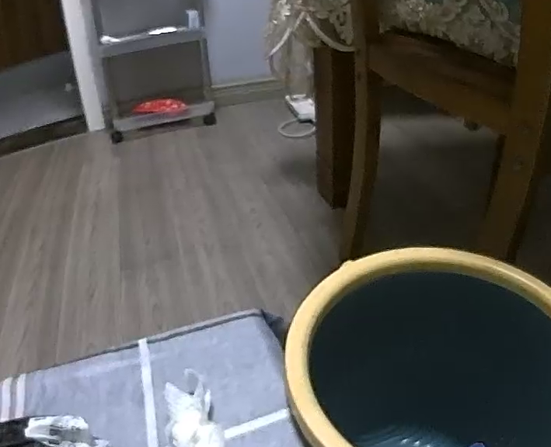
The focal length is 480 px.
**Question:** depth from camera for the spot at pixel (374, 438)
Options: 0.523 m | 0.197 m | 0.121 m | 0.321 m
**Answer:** 0.523 m

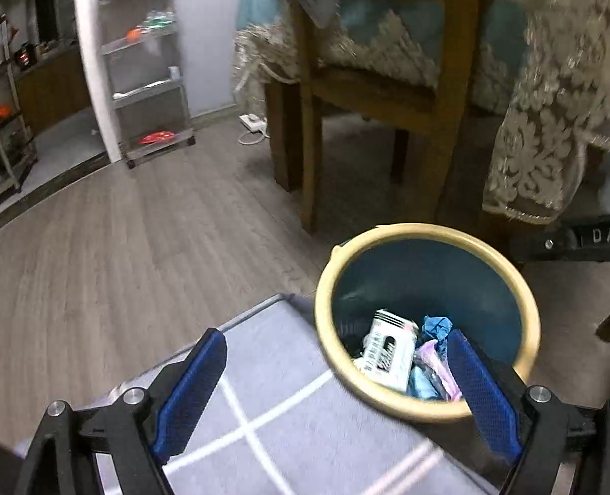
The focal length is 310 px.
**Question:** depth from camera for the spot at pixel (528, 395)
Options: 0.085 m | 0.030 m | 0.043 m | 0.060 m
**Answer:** 0.060 m

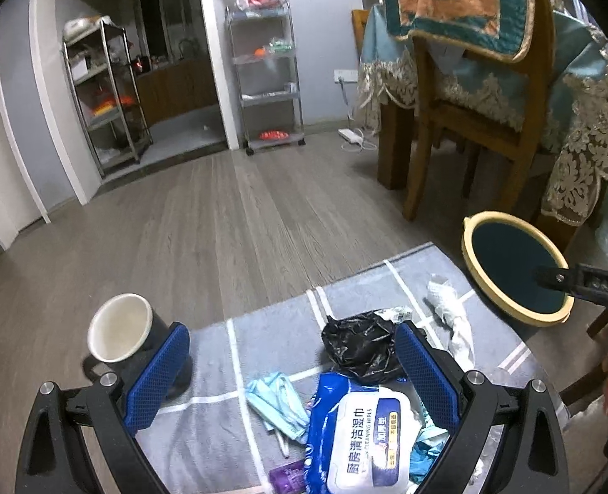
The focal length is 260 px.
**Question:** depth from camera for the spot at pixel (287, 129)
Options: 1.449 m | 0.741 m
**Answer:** 1.449 m

